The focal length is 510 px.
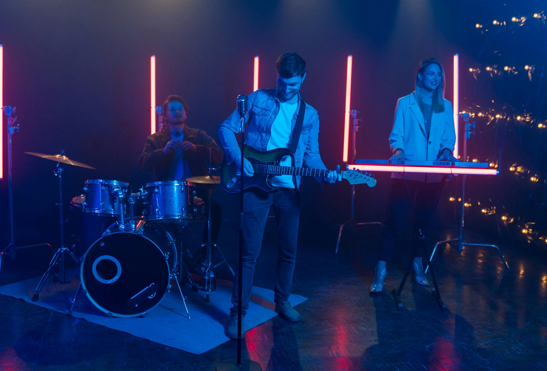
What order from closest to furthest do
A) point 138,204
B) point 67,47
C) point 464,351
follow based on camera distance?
point 464,351
point 138,204
point 67,47

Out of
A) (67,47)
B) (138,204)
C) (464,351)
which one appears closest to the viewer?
(464,351)

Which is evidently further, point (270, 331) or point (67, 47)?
point (67, 47)

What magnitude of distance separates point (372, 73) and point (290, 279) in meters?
4.13

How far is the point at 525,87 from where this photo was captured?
18.0 ft

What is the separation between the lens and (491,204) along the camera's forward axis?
6.20 m

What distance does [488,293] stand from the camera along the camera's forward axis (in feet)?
13.4

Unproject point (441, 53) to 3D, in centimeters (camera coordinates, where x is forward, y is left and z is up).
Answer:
(676, -222, 174)

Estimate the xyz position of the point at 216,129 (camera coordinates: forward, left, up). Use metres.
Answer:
(6.90, 0.76, 0.75)

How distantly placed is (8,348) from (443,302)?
291cm

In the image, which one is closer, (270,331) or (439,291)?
(270,331)

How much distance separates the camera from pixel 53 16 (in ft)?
19.4

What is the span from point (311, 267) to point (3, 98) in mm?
3937

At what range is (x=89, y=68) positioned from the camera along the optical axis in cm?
614

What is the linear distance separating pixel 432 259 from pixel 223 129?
9.53 ft

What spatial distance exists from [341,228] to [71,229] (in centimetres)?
303

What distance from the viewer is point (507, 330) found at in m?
3.31

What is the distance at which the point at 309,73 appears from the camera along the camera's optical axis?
670cm

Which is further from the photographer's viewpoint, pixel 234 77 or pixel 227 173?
pixel 234 77

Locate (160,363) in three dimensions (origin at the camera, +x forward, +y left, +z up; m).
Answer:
(2.77, 0.61, -0.96)

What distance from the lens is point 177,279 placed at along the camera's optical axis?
3.70 metres

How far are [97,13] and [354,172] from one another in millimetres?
4366

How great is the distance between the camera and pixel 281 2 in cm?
657
